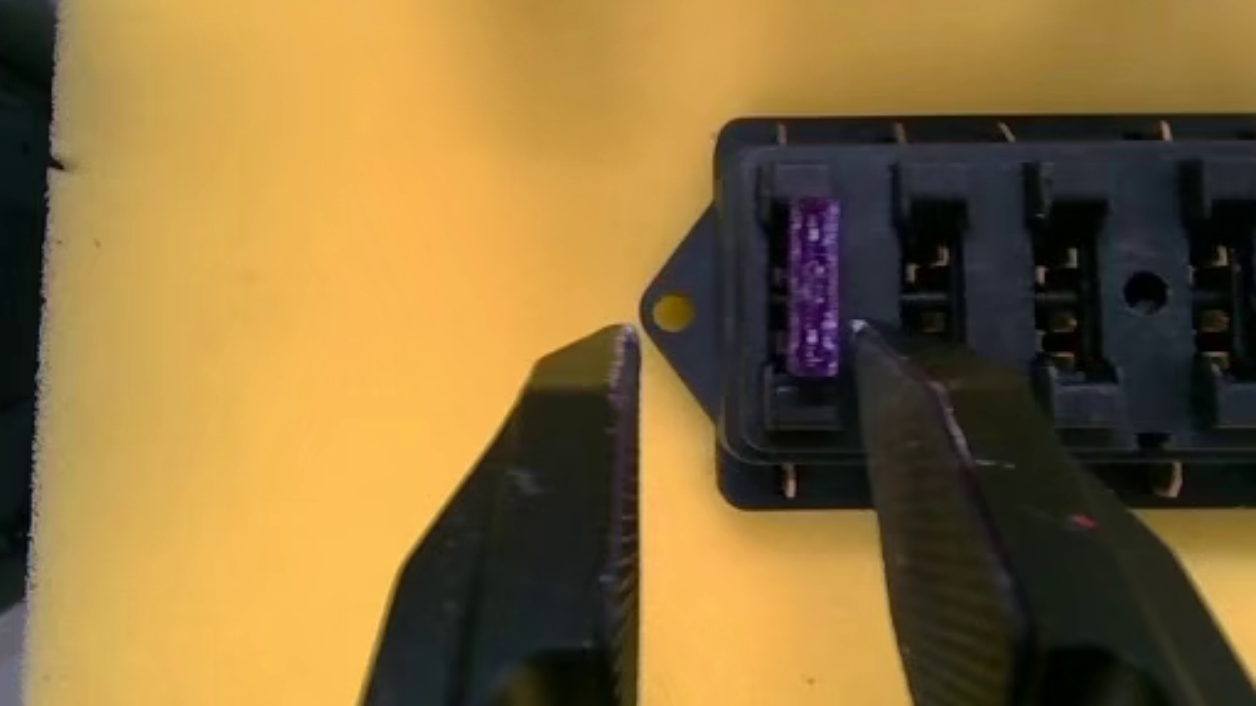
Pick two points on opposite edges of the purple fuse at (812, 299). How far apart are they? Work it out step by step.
Real size ≈ 2.1 cm
Edge pixels: (812, 198), (812, 377)
Size in the image = 377 − 198 = 179 px
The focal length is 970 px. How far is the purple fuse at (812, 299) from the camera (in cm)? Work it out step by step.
Depth = focal length × real size ÷ size in the image = 970 × 2.1 ÷ 179 = 11.4 cm
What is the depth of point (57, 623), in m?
0.136
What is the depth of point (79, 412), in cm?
14.0
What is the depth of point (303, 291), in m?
0.140
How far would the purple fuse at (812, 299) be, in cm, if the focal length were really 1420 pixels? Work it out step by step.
Depth = focal length × real size ÷ size in the image = 1420 × 2.1 ÷ 179 = 16.7 cm
